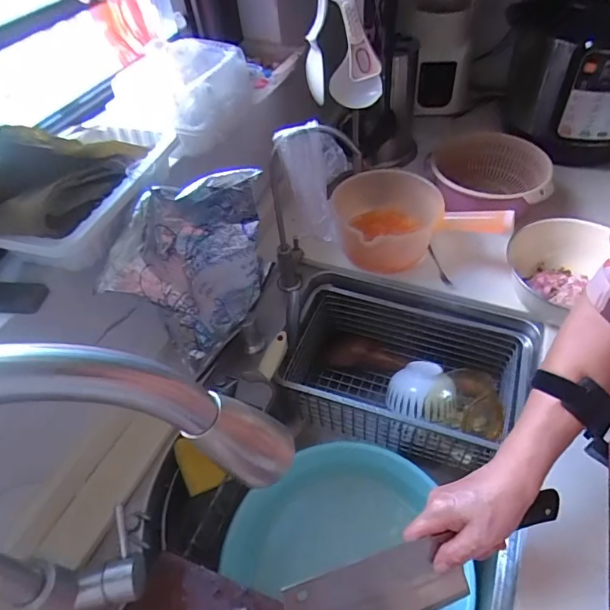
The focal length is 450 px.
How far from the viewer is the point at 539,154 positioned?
825mm

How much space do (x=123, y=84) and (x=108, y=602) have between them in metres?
0.581

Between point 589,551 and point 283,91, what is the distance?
754mm

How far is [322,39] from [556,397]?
606 mm

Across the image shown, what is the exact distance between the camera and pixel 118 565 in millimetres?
441

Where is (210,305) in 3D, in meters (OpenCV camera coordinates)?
(-0.125, 0.001, 0.605)

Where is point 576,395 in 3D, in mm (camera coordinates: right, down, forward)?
(249, 83, 394)

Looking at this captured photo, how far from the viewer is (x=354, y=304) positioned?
2.647ft

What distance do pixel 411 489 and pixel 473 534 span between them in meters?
0.282

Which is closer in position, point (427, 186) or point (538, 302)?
point (538, 302)

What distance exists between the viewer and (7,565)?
35.9cm

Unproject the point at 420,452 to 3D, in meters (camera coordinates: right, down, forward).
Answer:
(0.182, 0.231, 0.684)

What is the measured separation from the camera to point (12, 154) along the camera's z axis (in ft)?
1.367

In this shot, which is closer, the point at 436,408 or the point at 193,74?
the point at 193,74

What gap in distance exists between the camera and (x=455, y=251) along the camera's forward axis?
2.537ft

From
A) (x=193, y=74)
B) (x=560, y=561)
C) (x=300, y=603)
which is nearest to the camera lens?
(x=300, y=603)

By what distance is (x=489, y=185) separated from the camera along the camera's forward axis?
32.10 inches

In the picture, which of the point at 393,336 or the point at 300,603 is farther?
the point at 393,336

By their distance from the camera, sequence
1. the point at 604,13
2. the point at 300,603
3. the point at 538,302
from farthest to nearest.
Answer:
the point at 604,13 > the point at 538,302 > the point at 300,603

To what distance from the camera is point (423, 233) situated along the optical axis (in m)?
0.704

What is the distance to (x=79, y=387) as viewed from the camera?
21.9 cm

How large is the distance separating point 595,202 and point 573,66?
0.284 meters

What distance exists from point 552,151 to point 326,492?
776 mm
